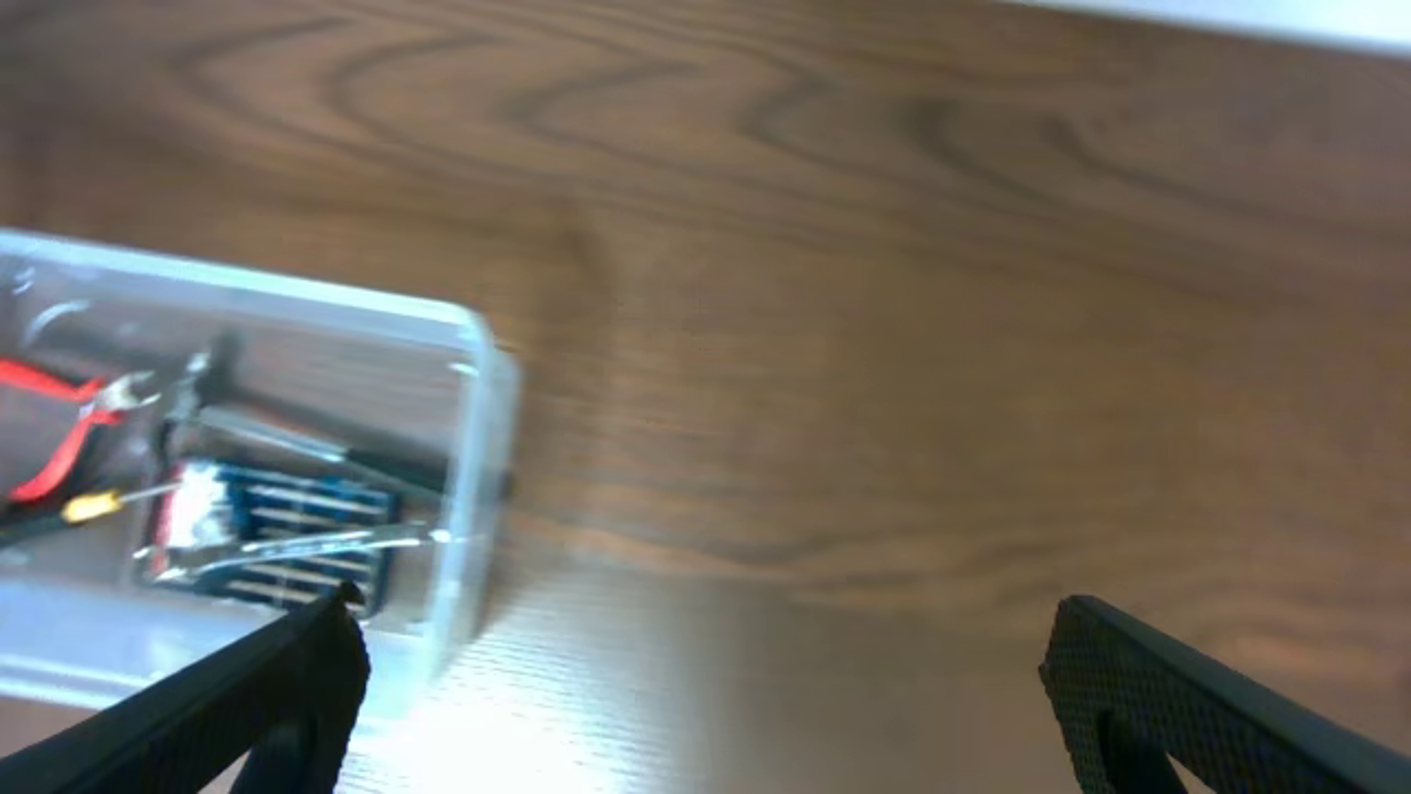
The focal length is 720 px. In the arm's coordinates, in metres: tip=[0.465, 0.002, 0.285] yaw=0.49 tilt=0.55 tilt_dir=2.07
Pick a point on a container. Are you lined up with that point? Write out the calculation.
Container: pixel (375, 367)
Where the gripper would land: (705, 524)
Error right in the picture ≈ -0.185 m
Error up in the picture ≈ 0.085 m
Picture right, in the arm's axes = (cos(yaw), sin(yaw)) = (cos(0.49), sin(0.49)) = (0.882, 0.471)
Picture up, in the arm's axes = (-sin(yaw), cos(yaw)) = (-0.471, 0.882)
Move = error right × picture right + error up × picture up = -0.185 × (0.882, 0.471) + 0.085 × (-0.471, 0.882) = (-0.203, -0.012) m
New position = tip + move = (0.465, 0.002) + (-0.203, -0.012) = (0.262, -0.010) m
Distance to move = √((-0.203)² + (-0.012)²) = 0.203 m
Lined up (within 0.02 m)? 0.203 ≥ 0.02, so no
